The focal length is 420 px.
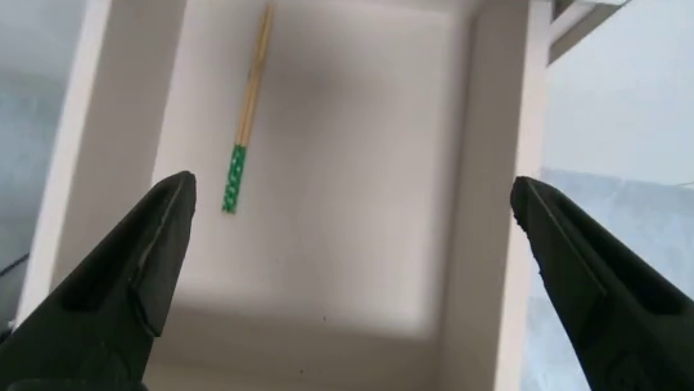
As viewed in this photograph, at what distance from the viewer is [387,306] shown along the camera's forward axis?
16.49 inches

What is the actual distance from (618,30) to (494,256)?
173mm

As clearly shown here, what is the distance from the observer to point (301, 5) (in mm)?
437

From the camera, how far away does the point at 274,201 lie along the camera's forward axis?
41.7 cm

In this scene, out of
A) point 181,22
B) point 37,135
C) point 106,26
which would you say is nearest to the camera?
point 106,26

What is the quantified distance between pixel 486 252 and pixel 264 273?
212mm

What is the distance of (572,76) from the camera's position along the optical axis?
0.36m

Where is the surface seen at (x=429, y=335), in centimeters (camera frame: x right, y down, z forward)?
(8.1, 13.8, 41.7)

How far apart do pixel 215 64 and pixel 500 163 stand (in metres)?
0.29

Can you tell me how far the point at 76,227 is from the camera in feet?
0.95

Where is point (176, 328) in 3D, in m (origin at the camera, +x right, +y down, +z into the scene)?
(-0.170, 0.133, 0.408)

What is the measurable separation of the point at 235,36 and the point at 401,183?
22.7 centimetres

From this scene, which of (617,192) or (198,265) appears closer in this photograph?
(198,265)

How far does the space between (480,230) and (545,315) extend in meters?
0.59

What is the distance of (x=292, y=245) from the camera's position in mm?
417

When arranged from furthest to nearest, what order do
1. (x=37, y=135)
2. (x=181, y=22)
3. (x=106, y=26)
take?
(x=37, y=135), (x=181, y=22), (x=106, y=26)

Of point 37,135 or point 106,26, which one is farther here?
point 37,135

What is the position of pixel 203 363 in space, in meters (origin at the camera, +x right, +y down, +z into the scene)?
(-0.144, 0.169, 0.413)

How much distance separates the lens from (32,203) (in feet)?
2.37

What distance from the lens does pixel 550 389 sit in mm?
822

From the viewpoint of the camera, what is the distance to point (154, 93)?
383 mm

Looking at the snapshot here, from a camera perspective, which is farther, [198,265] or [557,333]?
[557,333]

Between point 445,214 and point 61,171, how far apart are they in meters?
0.33
